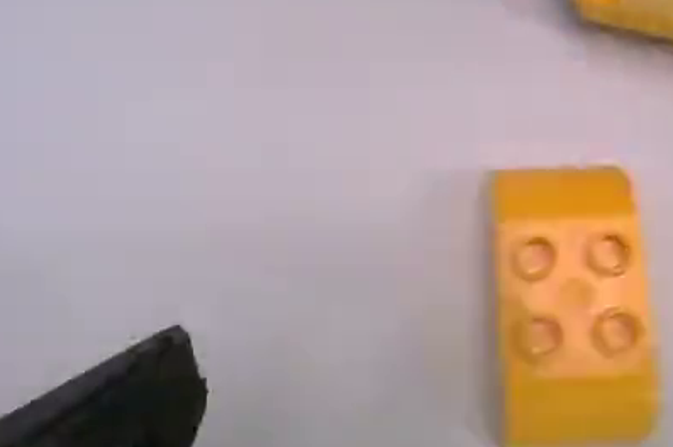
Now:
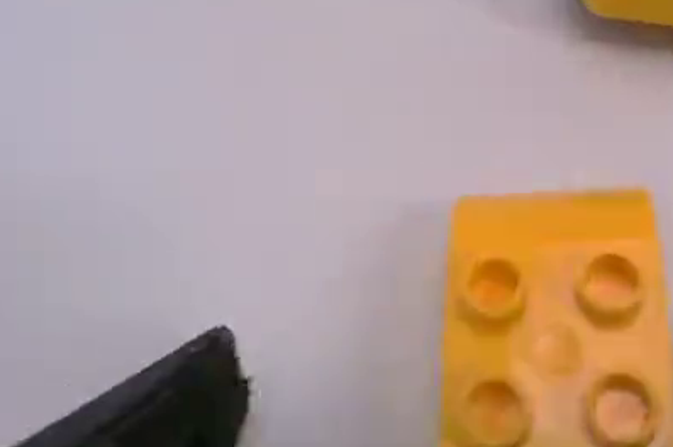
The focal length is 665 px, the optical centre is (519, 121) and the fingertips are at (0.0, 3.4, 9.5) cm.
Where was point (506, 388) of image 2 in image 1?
[542, 317]
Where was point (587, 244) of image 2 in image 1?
[592, 219]
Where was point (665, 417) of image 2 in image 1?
[643, 334]
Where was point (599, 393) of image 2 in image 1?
[602, 320]
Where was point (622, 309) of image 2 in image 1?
[618, 266]
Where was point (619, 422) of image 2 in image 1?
[616, 338]
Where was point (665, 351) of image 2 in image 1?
[643, 291]
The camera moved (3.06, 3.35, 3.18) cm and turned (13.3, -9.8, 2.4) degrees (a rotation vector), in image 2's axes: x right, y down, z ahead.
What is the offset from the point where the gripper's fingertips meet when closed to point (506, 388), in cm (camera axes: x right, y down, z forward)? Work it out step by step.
Same point in image 1: (542, 317)
Lens distortion: small
With the camera's turn undone = (542, 317) rotated by (-13.3, 9.8, -2.4) degrees = (680, 504)
Shift in x = 680 − 506 = 174 px
Pixels from centre = 680 − 519 = 161 px
Depth = (focal length × move right − pixels from centre × move ahead) ÷ shift = (665 × 3.06 − 161 × 3.18) ÷ 174 = (2034.9 − 511.98) ÷ 174 = 1522.92 ÷ 174 = 8.8 cm
Right of the camera = (x − centre x) × depth ÷ focal length = (506 − 519) × 8.8 ÷ 665 = -0.2 cm
Down from the camera = (y − centre y) × depth ÷ focal length = (388 − 121) × 8.8 ÷ 665 = 3.5 cm
Offset = (right, down, depth) − fingertips = (-0.2, 3.5, 8.8) − (0.0, 3.4, 9.5) = (-0.2, 0.1, -0.7) cm
If I closed now, would that point be between the fingertips? yes
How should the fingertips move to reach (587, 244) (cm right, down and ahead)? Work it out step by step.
Same point in image 1: (592, 219)
Lens distortion: small
With the camera's turn undone = (592, 219) rotated by (-13.3, 9.8, -2.4) degrees = (728, 386)
Shift in y = 386 − 244 = 142 px
Pixels from centre = 386 − 121 = 265 px
Depth = (focal length × move down − pixels from centre × move ahead) ÷ shift = (665 × 3.35 − 265 × 3.18) ÷ 142 = (2227.75 − 842.7) ÷ 142 = 1385.05 ÷ 142 = 9.8 cm
Right of the camera = (x − centre x) × depth ÷ focal length = (587 − 519) × 9.8 ÷ 665 = 1.0 cm
Down from the camera = (y − centre y) × depth ÷ focal length = (244 − 121) × 9.8 ÷ 665 = 1.8 cm
Offset = (right, down, depth) − fingertips = (1.0, 1.8, 9.8) − (0.0, 3.4, 9.5) = (1.0, -1.6, 0.3) cm
If I closed now, would that point be between the fingertips? maybe
